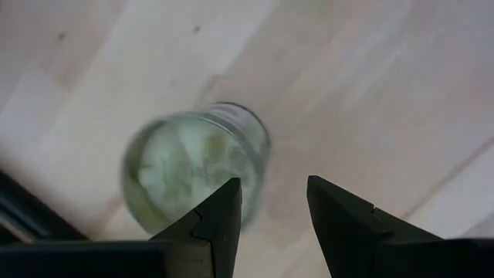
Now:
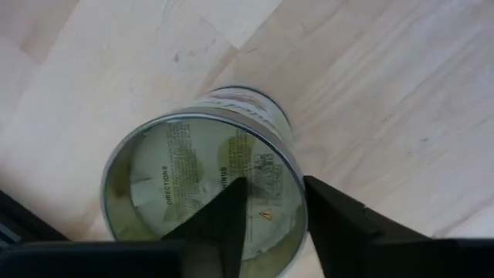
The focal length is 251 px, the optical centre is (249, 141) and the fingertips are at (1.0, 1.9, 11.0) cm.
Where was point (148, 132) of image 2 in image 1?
[154, 130]
